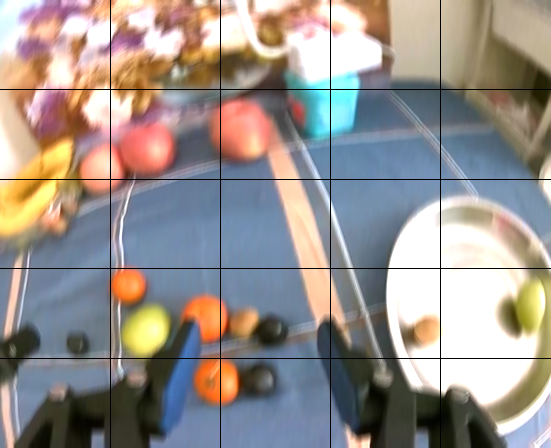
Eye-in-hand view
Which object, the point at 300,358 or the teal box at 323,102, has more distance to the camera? the teal box at 323,102
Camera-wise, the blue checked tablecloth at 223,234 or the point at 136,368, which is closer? the point at 136,368
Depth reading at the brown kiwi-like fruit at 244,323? 21.2 cm
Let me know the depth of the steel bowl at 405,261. 23.0 cm
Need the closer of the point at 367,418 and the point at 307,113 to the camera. the point at 367,418
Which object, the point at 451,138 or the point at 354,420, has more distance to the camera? the point at 451,138
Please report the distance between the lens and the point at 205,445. 16.8 cm
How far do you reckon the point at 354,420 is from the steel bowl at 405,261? 19.7 cm
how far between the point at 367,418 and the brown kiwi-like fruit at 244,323 16.4 cm
